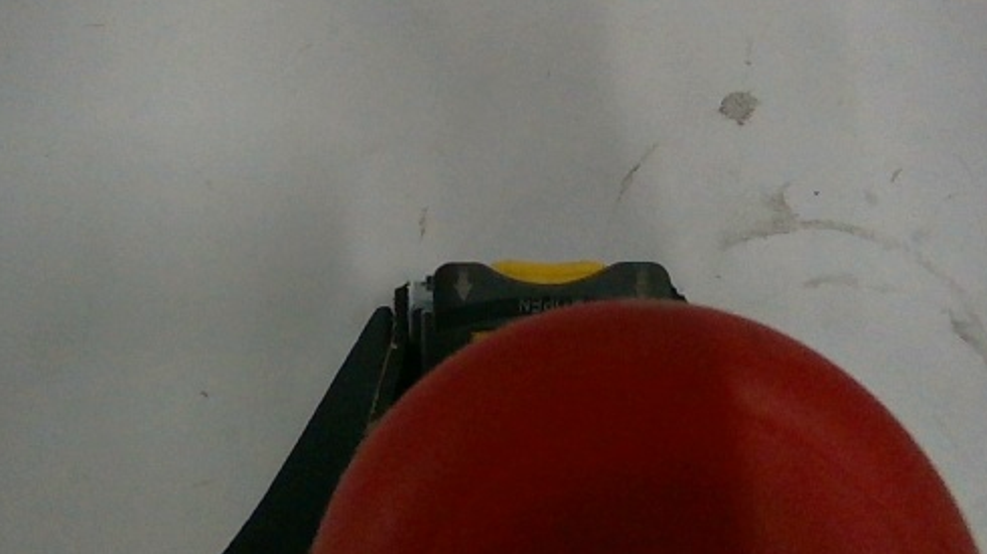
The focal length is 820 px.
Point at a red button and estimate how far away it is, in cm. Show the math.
Pixel: (637, 482)
Endpoints: (353, 462), (929, 462)
Size in pixels = 929 - 353 = 576 px
Real size: about 4.2 cm
Distance from the camera = focal length * real size / size in pixels = 820 * 4.2 / 576 = 6.0 cm
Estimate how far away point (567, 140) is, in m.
0.118
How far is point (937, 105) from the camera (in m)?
0.121
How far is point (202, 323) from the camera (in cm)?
11.2
